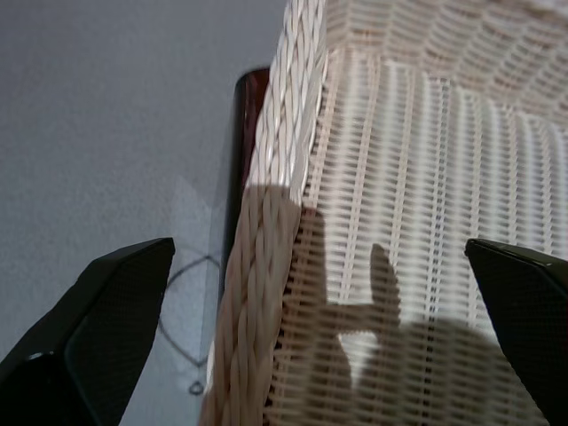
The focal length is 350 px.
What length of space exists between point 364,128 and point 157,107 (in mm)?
489

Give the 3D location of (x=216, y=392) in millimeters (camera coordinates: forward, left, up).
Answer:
(135, 25, -68)

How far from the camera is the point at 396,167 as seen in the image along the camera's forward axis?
0.21 m

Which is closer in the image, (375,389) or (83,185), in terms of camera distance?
(375,389)

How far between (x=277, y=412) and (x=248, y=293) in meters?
0.08

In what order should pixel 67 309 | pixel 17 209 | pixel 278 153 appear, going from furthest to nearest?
pixel 17 209
pixel 278 153
pixel 67 309

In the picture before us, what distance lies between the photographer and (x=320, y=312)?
0.19m

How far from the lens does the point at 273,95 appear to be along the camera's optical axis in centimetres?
16.3

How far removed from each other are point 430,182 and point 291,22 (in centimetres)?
12.3

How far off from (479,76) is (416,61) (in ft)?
0.13

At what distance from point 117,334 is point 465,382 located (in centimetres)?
19.3

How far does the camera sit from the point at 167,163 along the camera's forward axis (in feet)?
1.91

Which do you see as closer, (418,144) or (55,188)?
(418,144)

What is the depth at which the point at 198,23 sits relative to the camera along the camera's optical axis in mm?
639

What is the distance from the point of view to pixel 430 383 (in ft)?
0.62

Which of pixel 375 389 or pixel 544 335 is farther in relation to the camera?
pixel 375 389

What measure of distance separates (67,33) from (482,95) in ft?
2.31

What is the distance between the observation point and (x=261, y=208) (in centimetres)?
15.0

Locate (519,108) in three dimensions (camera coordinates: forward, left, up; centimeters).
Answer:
(22.7, -15.7, 7.1)

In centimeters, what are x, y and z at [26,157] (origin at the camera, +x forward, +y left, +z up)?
(57.3, 42.3, 9.8)

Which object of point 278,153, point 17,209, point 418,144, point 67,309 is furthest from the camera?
point 17,209

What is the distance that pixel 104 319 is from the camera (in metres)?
0.07

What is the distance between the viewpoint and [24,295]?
520 millimetres
